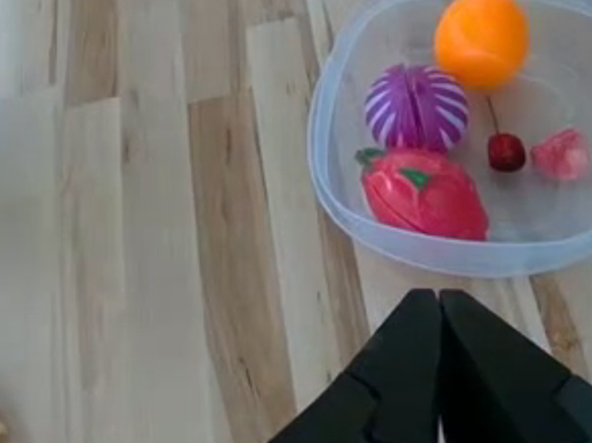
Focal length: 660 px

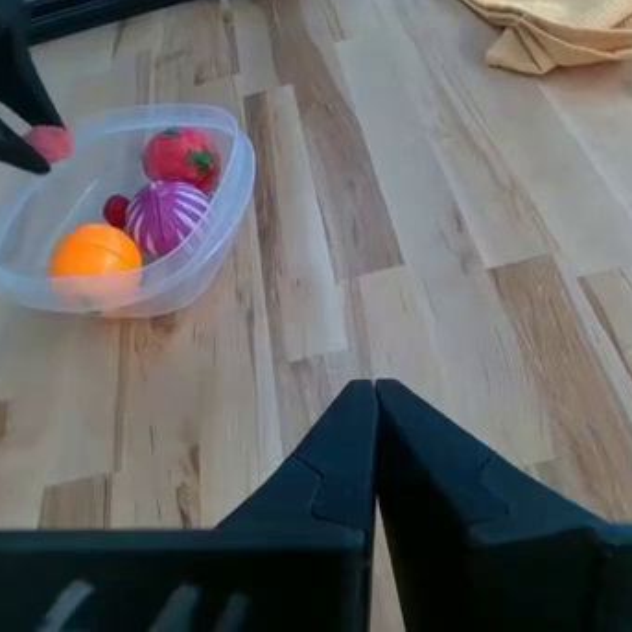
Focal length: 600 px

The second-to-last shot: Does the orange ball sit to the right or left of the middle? right
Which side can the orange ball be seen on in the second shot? left
